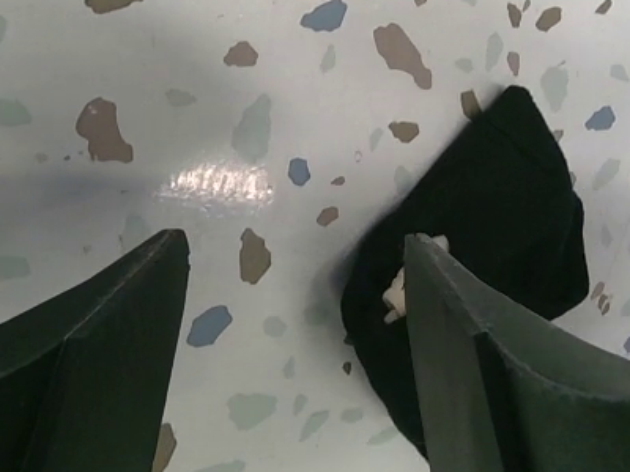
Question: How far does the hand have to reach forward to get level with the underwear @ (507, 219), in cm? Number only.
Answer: 6.0

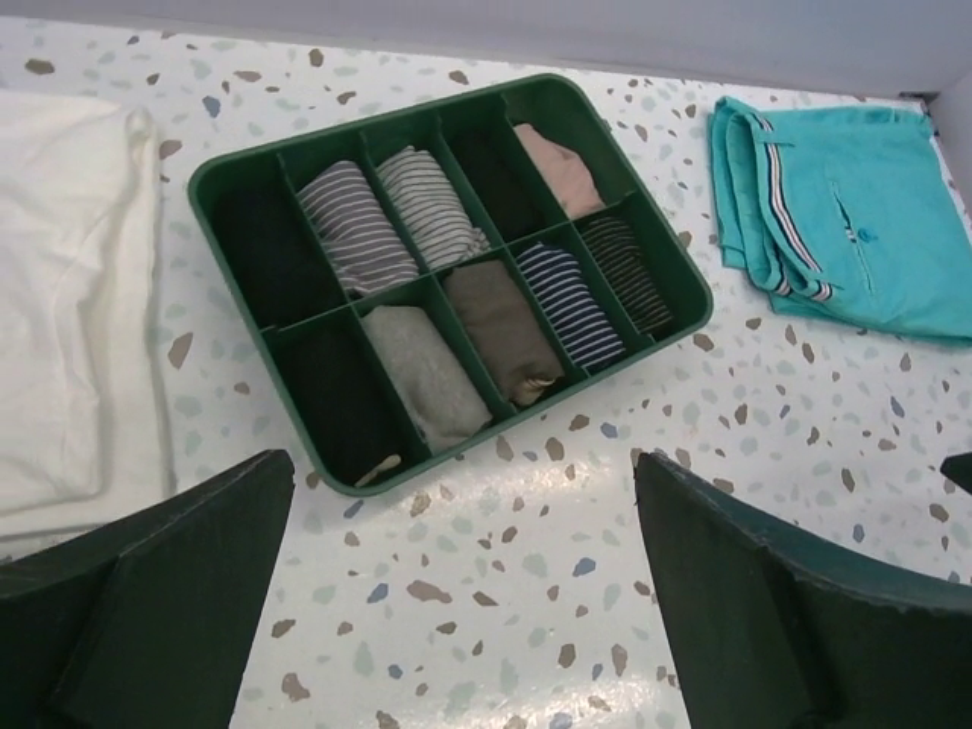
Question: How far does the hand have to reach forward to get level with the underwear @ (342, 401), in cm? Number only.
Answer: 15.2

